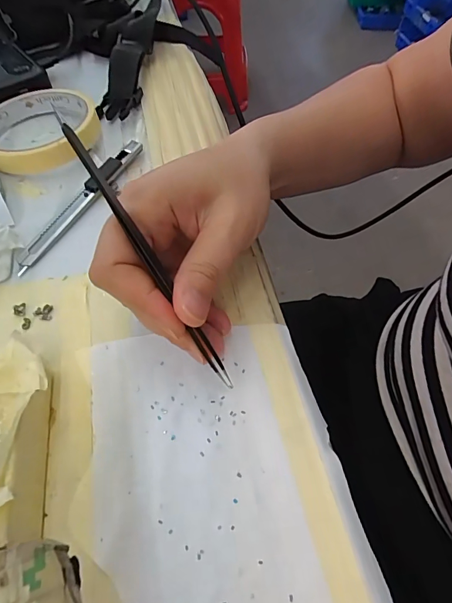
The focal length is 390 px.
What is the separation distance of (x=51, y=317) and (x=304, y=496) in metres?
0.160

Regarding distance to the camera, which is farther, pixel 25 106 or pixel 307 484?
pixel 25 106

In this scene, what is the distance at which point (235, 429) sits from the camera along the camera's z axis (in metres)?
0.186

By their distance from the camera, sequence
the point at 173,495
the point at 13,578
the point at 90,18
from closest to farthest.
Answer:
1. the point at 13,578
2. the point at 173,495
3. the point at 90,18

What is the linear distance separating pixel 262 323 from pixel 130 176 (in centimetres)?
15.4

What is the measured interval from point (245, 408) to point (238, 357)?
0.027 meters

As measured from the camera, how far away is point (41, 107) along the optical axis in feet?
1.053

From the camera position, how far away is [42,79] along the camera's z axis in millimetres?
323

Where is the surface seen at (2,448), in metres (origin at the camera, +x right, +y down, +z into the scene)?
(-0.085, 0.056, 0.149)

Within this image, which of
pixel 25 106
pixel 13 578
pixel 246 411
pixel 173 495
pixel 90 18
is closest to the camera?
pixel 13 578

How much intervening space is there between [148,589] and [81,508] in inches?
1.66

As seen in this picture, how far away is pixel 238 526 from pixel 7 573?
10.8 centimetres

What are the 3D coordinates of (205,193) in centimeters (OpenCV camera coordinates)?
(-1.0, -5.1, 18.6)

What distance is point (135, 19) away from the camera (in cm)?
36.7

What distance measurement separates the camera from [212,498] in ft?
0.557

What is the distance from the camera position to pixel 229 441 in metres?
0.183

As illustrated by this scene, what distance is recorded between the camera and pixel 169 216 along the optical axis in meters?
0.178

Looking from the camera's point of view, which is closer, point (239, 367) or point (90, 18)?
point (239, 367)

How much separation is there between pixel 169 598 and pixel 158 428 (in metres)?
0.065

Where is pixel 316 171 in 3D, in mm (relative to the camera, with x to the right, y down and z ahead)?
(66, -95, 285)

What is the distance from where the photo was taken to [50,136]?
0.314 m

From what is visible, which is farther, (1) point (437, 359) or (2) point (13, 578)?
(1) point (437, 359)

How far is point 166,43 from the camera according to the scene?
0.391 m
